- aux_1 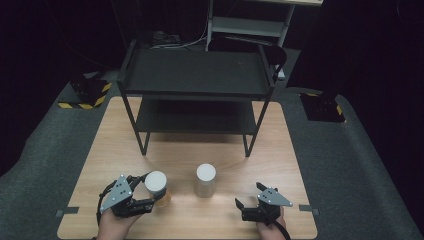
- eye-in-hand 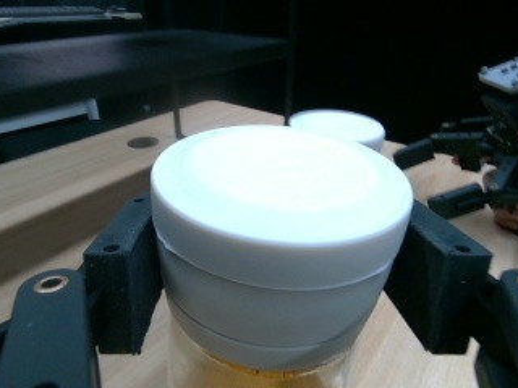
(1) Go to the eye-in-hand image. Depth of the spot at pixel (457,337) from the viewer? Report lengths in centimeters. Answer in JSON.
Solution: {"value_cm": 7.7}
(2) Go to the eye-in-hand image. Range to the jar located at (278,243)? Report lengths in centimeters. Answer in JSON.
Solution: {"value_cm": 6.1}
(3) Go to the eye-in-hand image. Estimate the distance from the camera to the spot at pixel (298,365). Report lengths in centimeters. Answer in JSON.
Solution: {"value_cm": 7.6}
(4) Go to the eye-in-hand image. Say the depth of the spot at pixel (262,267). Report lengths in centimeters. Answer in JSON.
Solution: {"value_cm": 6.3}
